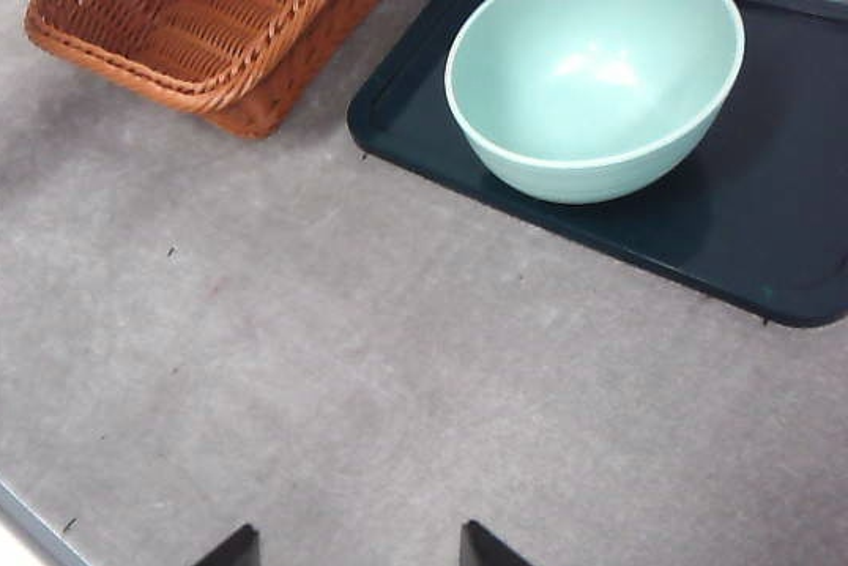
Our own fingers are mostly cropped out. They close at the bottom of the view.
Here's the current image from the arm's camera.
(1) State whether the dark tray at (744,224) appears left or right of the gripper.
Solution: right
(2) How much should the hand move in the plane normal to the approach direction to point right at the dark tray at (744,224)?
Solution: right 16.9 cm and up 2.1 cm
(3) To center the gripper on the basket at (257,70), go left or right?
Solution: left
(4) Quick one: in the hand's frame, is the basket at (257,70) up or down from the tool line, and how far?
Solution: up 8.6 cm
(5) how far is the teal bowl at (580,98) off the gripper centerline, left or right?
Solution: right 11.4 cm
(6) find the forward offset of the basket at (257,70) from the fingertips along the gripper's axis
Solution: 28.3 cm
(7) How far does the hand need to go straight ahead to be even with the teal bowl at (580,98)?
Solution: 28.4 cm
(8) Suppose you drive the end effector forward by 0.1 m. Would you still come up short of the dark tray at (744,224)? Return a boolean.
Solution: true
